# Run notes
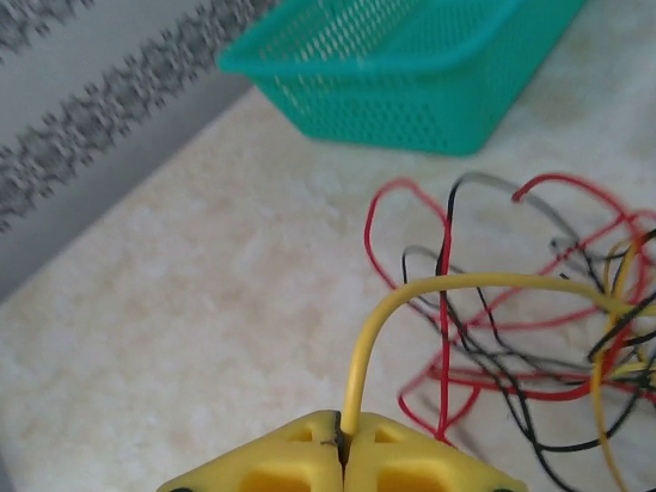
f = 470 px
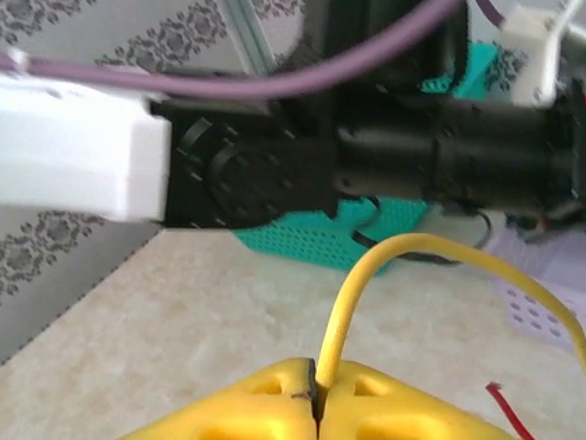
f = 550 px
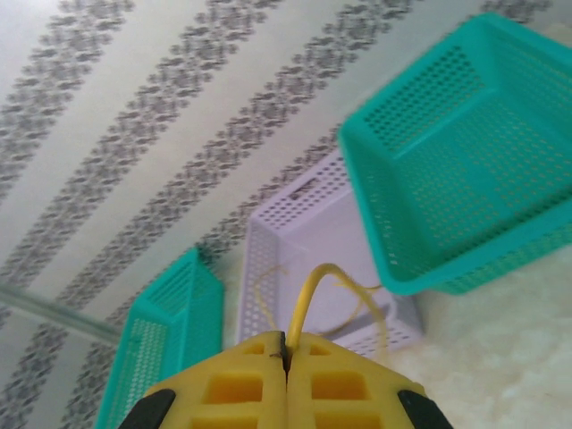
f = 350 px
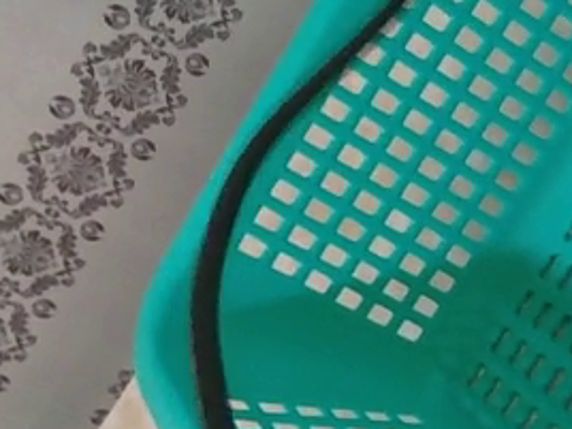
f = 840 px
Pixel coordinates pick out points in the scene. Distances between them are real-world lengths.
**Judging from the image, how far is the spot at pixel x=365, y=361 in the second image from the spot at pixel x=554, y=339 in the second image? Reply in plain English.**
Somewhere around 15.4 centimeters.

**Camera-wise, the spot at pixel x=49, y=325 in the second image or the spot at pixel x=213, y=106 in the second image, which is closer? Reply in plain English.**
That would be the spot at pixel x=213, y=106 in the second image.

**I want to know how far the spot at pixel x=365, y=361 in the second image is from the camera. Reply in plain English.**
It's 47.7 centimeters away.

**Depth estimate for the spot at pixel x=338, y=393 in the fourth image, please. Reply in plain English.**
The spot at pixel x=338, y=393 in the fourth image sits about 28.3 centimeters away.

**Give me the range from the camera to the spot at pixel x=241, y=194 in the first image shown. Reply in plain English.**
46.6 centimeters or so.

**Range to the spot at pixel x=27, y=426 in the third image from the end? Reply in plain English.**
Looks like 57.4 centimeters.

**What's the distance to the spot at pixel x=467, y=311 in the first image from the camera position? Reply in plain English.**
27.5 centimeters.

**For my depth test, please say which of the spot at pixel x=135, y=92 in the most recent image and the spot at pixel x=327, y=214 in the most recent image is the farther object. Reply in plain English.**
The spot at pixel x=135, y=92 in the most recent image.

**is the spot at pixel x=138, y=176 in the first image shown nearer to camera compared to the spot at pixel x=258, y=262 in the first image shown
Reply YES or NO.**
NO

